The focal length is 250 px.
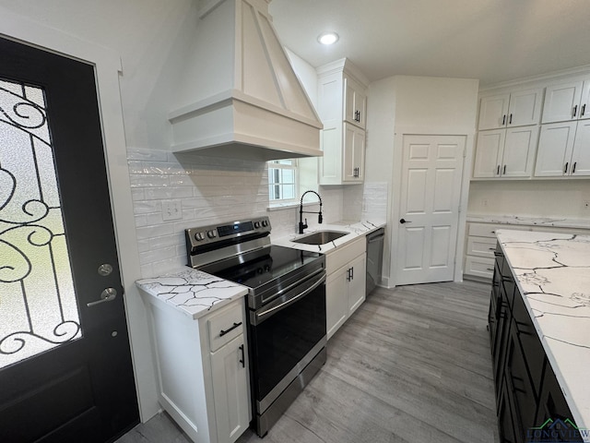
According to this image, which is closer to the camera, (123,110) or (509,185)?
(123,110)

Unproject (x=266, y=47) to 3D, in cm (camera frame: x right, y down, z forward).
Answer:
(-17, -103, 148)

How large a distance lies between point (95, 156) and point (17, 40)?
480mm

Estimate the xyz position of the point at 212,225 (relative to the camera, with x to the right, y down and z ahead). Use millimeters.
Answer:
(-569, 29, 1723)

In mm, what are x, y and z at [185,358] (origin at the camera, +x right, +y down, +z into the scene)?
(-542, 679, 1239)

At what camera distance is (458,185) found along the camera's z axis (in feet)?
10.5

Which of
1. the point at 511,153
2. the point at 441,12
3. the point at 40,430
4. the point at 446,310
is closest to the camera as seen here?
the point at 40,430

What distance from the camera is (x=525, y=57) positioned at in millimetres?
2568

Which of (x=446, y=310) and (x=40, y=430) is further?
(x=446, y=310)

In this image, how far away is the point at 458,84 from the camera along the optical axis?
3041mm

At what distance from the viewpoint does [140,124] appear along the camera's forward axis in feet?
4.54

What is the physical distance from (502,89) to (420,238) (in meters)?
2.16

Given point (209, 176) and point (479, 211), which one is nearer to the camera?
point (209, 176)

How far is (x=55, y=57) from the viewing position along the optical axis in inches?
43.0

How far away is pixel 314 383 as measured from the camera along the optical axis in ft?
5.89

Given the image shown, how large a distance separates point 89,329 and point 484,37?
11.8 feet

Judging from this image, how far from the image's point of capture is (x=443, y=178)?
10.5ft

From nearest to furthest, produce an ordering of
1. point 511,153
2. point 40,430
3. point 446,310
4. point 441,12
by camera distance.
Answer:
point 40,430
point 441,12
point 446,310
point 511,153

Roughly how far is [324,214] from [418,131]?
1.56 metres

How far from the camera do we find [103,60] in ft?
4.00

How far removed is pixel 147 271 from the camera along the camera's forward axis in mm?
1455

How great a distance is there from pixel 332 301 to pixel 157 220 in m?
1.47

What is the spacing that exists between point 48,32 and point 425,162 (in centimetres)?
341
